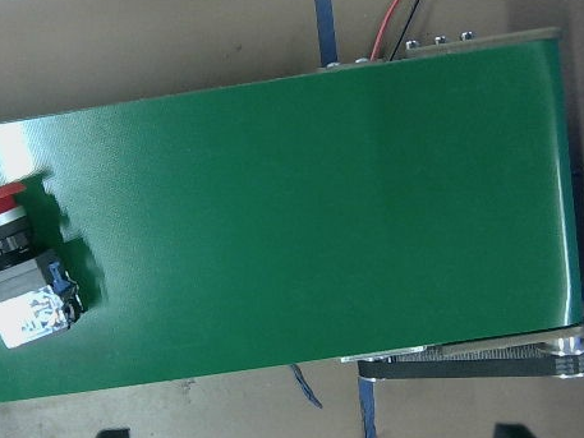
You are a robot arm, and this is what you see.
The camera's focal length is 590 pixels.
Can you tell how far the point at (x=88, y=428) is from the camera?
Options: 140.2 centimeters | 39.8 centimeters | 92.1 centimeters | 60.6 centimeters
39.8 centimeters
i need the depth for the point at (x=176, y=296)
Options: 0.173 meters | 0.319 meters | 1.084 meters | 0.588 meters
0.319 meters
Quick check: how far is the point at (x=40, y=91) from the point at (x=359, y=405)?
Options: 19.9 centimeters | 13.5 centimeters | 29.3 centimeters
29.3 centimeters
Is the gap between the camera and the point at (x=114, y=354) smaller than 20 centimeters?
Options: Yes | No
No
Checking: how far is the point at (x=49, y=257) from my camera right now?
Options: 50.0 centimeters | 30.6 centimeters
30.6 centimeters
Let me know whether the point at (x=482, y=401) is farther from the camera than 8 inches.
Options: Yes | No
Yes
